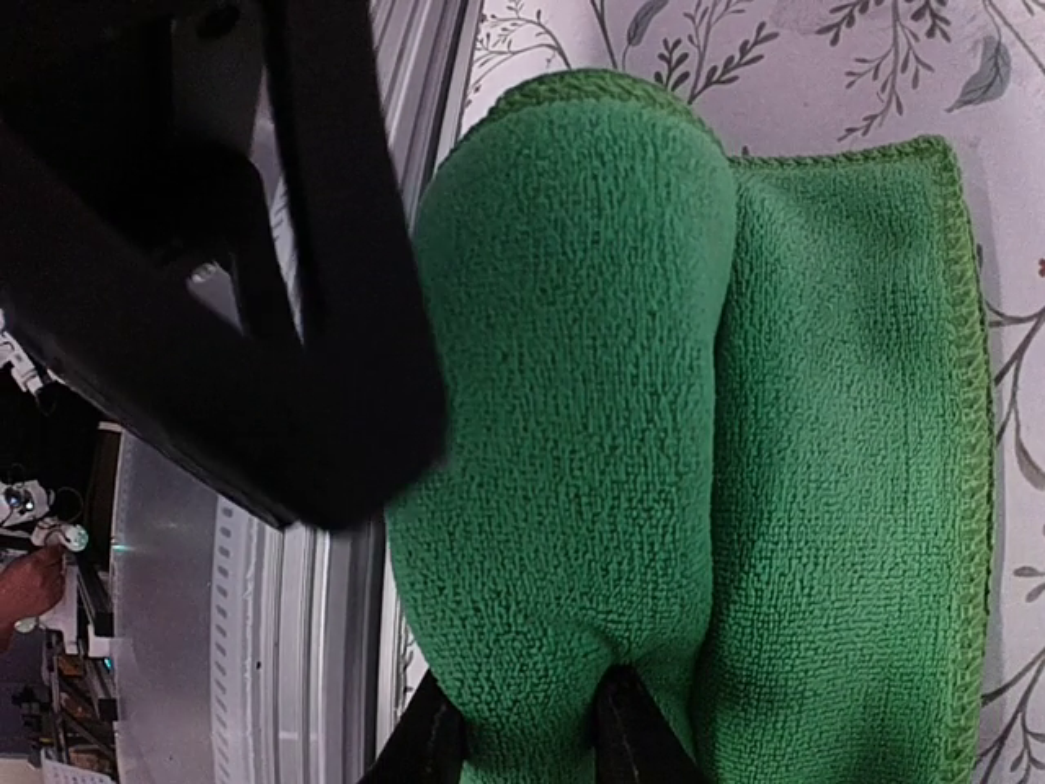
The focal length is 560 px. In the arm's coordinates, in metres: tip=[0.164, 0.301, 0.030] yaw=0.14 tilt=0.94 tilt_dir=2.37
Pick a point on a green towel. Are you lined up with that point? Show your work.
Green towel: pixel (590, 224)
Going straight down, the gripper lands at: (532, 672)
Error right in the picture ≈ 0.033 m
Error up in the picture ≈ 0.066 m
Picture right, in the arm's axes = (cos(yaw), sin(yaw)) = (cos(0.14), sin(0.14)) = (0.990, 0.140)
Picture up, in the arm's axes = (-sin(yaw), cos(yaw)) = (-0.140, 0.990)
Move = error right · picture right + error up · picture up = 0.033 · (0.990, 0.140) + 0.066 · (-0.140, 0.990) = (0.023, 0.070) m
Goal = tip + move = (0.164, 0.301) + (0.023, 0.070) = (0.187, 0.371) m
Distance to move = √(0.023² + 0.070²) = 0.074 m
Lined up (within 0.02 m)? 0.074 ≥ 0.02, so no
